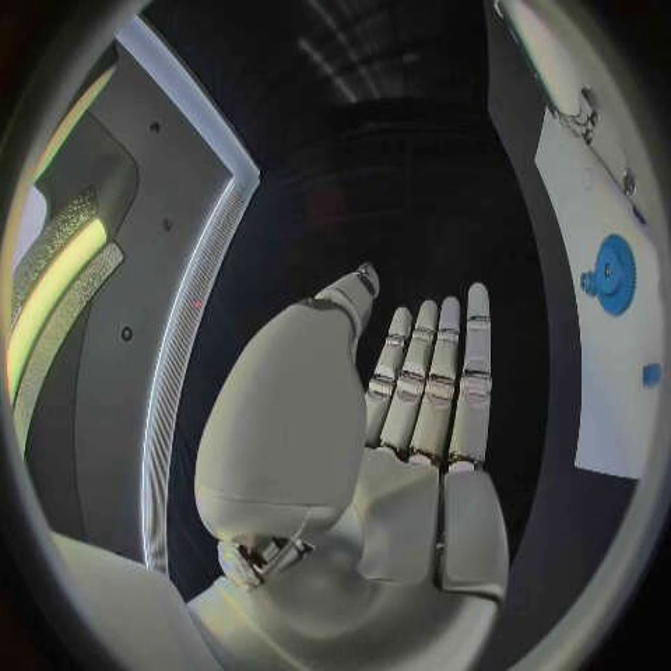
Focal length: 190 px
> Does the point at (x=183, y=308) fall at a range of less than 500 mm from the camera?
No.
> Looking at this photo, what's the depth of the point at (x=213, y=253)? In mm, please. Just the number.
1216
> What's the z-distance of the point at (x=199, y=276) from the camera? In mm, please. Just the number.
1140
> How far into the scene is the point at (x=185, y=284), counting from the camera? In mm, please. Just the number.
1081
